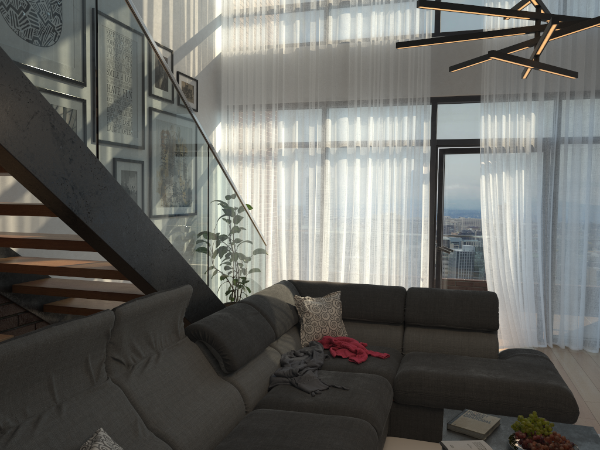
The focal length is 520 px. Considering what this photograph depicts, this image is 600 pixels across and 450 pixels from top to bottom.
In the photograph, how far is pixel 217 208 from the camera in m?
3.37

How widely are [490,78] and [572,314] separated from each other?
95.5 inches

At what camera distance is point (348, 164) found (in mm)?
5498

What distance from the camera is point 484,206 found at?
5140 mm

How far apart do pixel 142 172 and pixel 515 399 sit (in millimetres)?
2342

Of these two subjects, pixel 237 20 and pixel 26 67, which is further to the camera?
pixel 237 20

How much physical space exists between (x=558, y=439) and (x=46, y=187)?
7.45ft

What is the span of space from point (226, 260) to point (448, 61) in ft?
10.9

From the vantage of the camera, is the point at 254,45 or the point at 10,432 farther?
the point at 254,45

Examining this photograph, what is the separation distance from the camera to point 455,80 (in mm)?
5312

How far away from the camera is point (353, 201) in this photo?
218 inches

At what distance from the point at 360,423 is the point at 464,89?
13.0ft

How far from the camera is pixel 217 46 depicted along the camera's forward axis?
19.4 feet

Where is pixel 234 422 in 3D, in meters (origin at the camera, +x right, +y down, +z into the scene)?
(-0.31, 0.95, 2.49)

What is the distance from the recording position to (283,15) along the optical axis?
18.3ft

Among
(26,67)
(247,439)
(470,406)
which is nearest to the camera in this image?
(26,67)

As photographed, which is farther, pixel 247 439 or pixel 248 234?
pixel 248 234

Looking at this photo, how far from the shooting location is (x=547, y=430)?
7.42ft

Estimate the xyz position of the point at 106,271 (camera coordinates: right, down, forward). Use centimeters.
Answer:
(-101, 24, 273)

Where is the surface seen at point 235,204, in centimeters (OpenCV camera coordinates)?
(-45, -14, 366)

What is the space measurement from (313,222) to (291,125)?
1.09 meters

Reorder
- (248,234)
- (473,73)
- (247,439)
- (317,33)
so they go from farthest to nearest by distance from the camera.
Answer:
(317,33)
(473,73)
(248,234)
(247,439)

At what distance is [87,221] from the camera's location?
2.11 metres
